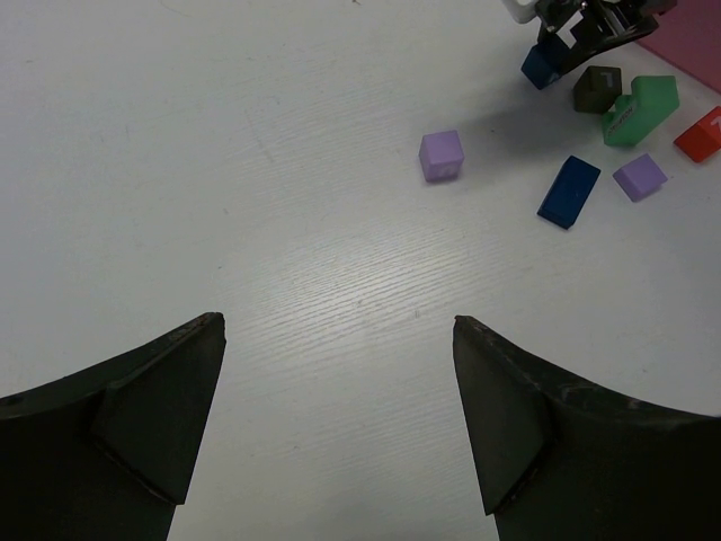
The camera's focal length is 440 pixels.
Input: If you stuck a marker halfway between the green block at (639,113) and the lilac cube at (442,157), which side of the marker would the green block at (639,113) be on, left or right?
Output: right
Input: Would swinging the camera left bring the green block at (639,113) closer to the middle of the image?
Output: no
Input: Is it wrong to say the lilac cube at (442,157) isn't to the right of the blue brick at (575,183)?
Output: no
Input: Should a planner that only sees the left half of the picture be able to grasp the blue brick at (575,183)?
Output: no
